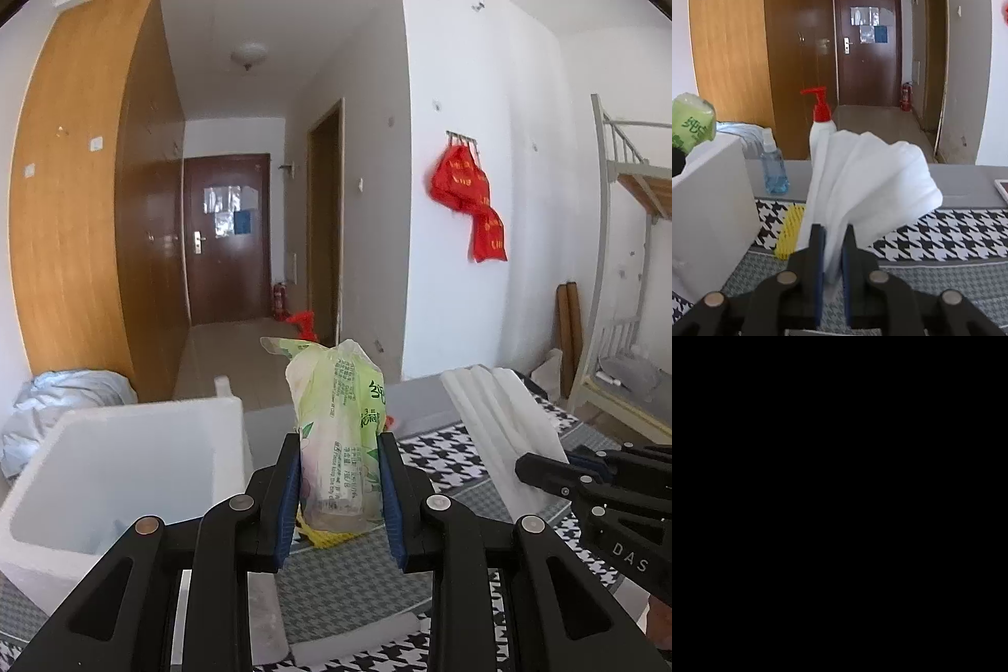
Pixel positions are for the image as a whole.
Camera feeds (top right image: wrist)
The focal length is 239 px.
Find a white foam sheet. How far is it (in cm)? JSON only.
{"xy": [870, 177], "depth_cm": 12.7}
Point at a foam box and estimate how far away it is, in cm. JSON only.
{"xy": [695, 216], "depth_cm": 22.3}
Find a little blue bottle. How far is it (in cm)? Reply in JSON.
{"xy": [773, 169], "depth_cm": 43.7}
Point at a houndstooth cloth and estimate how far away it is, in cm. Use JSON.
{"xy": [948, 235], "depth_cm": 33.2}
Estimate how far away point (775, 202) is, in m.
0.43
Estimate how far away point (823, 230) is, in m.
0.12
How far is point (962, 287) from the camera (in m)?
0.25
